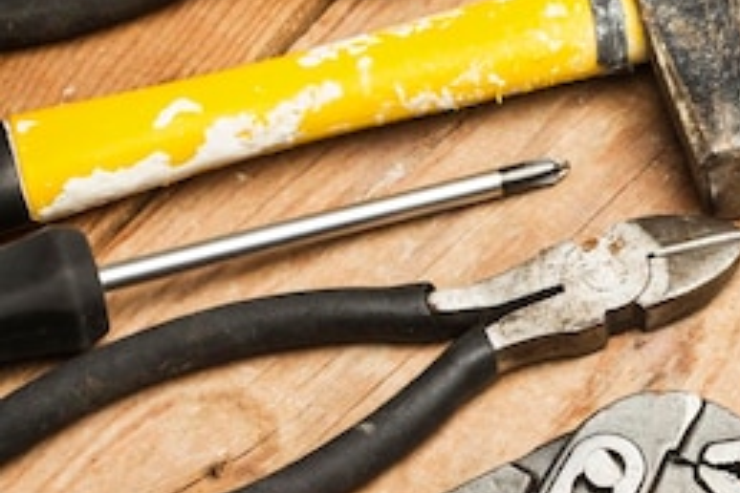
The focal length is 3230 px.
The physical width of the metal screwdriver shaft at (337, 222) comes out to 0.005 metres.
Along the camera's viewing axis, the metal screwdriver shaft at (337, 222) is 0.720 metres out.
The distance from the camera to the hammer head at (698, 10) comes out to 0.728 metres.
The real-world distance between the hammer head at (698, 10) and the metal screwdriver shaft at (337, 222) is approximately 0.094 metres.
